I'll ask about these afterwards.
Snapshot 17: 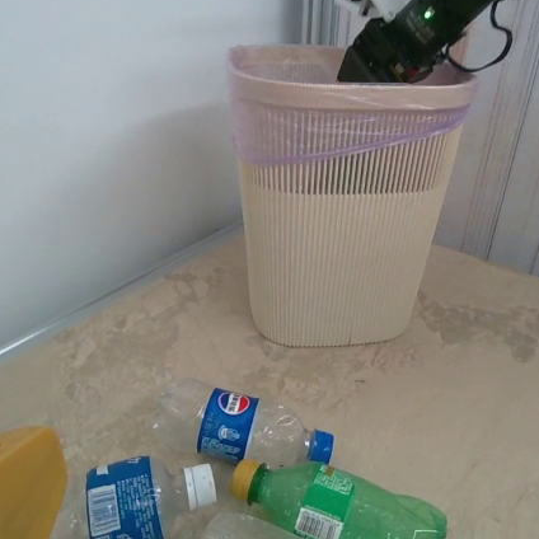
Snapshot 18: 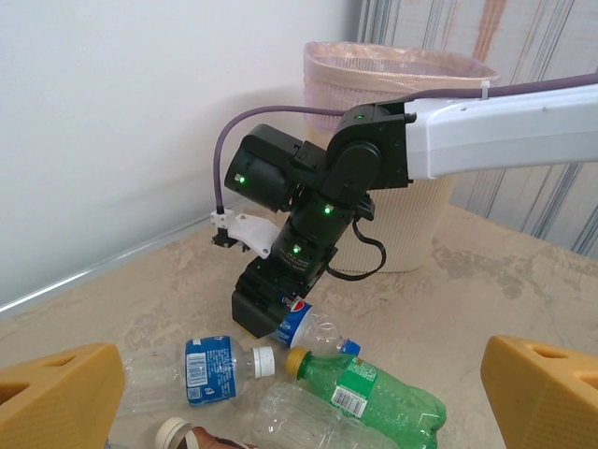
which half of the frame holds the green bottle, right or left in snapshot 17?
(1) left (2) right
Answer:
2
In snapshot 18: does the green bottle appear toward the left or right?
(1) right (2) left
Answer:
1
